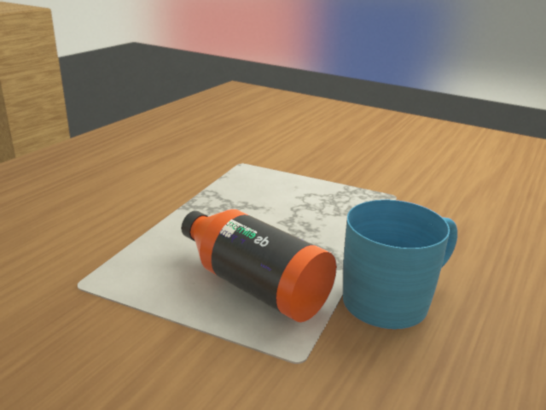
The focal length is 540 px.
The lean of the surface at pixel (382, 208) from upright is 0°.
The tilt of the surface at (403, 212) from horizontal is 90°.
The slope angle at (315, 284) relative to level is 90°.
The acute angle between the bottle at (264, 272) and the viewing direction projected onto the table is 50°.
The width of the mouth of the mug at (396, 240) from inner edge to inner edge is 8.7 centimetres.
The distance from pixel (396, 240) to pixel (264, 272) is 14.6 centimetres.
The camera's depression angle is 27°.
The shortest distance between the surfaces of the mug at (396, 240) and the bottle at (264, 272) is 0.6 centimetres.
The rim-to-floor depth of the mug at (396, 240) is 8.2 centimetres.
